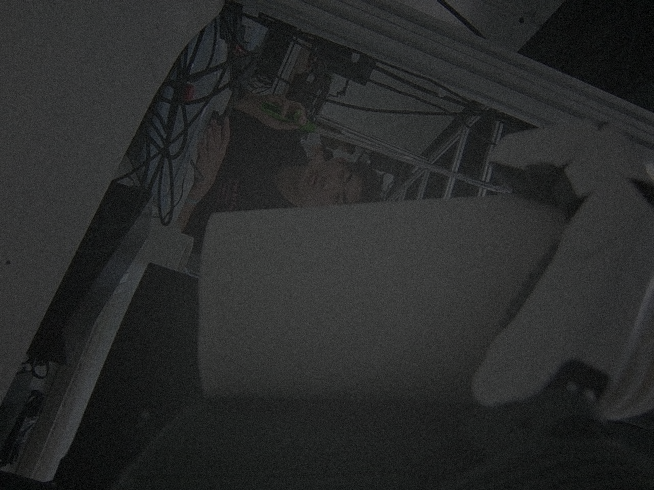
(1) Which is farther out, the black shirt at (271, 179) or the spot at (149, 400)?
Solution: black shirt at (271, 179)
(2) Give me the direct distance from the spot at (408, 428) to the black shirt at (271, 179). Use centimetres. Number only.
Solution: 134.1
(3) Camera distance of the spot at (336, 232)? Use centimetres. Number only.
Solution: 11.6
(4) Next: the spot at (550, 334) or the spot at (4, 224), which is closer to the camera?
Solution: spot at (550, 334)
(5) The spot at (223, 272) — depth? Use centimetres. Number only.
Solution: 11.4
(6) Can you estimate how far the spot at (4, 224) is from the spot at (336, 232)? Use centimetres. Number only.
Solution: 28.0
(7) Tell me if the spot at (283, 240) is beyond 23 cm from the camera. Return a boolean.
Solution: False
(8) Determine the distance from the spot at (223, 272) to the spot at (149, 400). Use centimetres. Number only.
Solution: 53.1
